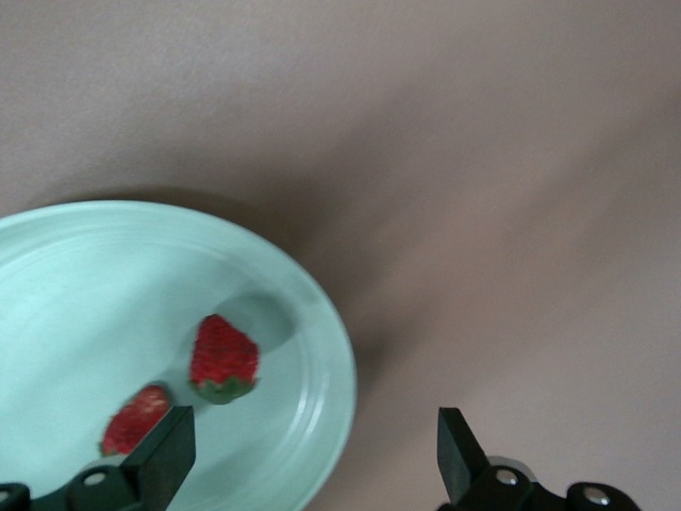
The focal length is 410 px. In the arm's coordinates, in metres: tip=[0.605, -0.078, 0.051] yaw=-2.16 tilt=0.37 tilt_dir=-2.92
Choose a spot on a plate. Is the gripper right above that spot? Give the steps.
Plate: at (310, 320)
Spot straight below the gripper: (297, 354)
Error right in the picture ≈ 0.007 m
Error up in the picture ≈ 0.019 m
Picture right, in the arm's axes = (cos(yaw), sin(yaw)) = (cos(-2.16), sin(-2.16)) = (-0.556, -0.831)
Picture up, in the arm's axes = (-sin(yaw), cos(yaw)) = (0.831, -0.556)
Move = error right * picture right + error up * picture up = 0.007 * (-0.556, -0.831) + 0.019 * (0.831, -0.556) = (0.012, -0.016) m
Goal = tip + move = (0.605, -0.078) + (0.012, -0.016) = (0.617, -0.094) m
Distance to move = sqrt(0.012^2 + (-0.016)^2) = 0.02000 m
Lined up (within 0.02 m)? 0.02000 >= 0.02, so no
